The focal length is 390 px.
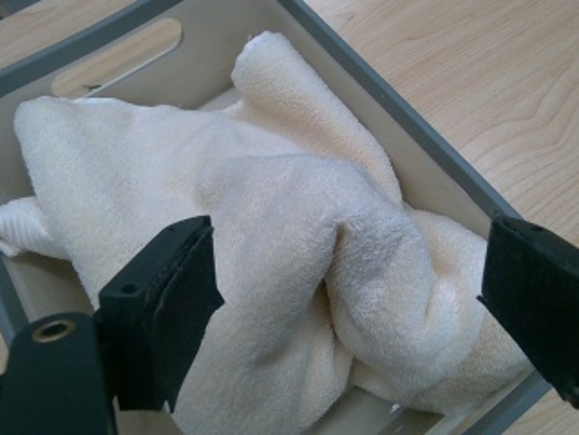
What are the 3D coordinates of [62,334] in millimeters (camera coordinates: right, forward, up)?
(-36, 64, -19)

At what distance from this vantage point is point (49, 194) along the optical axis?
7.18 inches

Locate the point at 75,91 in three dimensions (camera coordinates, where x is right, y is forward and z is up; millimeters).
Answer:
(-167, 315, 98)

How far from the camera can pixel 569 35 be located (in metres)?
0.295

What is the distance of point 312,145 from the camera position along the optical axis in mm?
219

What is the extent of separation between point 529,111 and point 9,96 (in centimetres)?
32.9

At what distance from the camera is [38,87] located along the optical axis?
0.222 meters

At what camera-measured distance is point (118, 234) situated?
6.64 inches

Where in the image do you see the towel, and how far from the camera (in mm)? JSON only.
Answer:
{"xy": [315, 245], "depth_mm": 128}

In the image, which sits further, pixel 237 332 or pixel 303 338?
pixel 303 338

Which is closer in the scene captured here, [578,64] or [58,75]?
[58,75]

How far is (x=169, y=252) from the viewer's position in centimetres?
8.0

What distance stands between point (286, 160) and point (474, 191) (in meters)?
0.083

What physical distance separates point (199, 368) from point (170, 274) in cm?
7.0

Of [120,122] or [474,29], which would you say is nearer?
[120,122]

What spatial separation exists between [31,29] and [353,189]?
0.356m

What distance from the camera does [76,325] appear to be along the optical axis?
66 mm

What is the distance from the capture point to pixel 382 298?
0.146 metres
